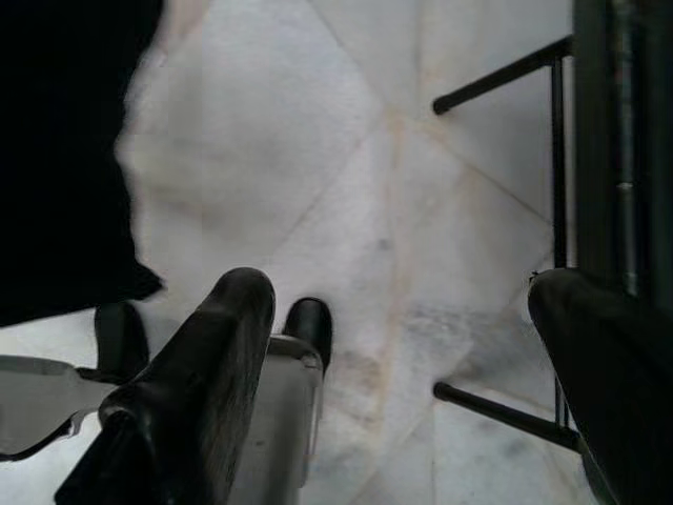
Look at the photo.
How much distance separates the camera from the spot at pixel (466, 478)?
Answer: 61.7 cm.
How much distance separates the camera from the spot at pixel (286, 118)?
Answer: 62.4 cm.
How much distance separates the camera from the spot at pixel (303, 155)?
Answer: 62.5 cm.
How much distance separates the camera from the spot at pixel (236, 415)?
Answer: 7.2 cm.
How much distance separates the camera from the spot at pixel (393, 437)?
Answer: 62.4 cm.
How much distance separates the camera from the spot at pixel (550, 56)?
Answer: 42.5 cm.
